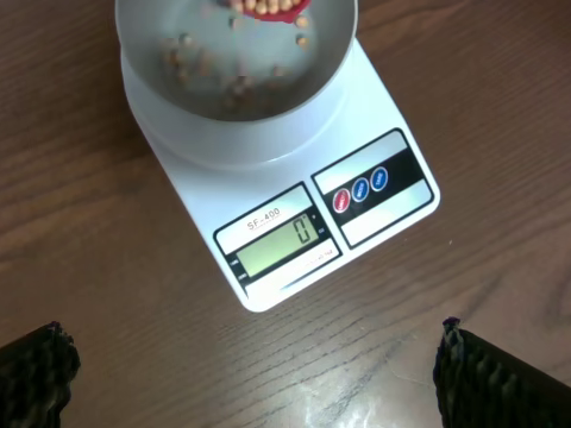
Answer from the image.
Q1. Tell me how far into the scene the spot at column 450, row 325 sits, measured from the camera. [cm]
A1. 28.0 cm

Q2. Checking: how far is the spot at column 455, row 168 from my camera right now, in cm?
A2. 28.6 cm

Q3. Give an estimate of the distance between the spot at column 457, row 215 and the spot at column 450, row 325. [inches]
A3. 3.0 in

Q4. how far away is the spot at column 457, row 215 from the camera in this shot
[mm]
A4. 284 mm

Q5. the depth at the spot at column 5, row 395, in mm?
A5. 71 mm

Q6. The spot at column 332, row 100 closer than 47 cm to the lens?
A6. yes

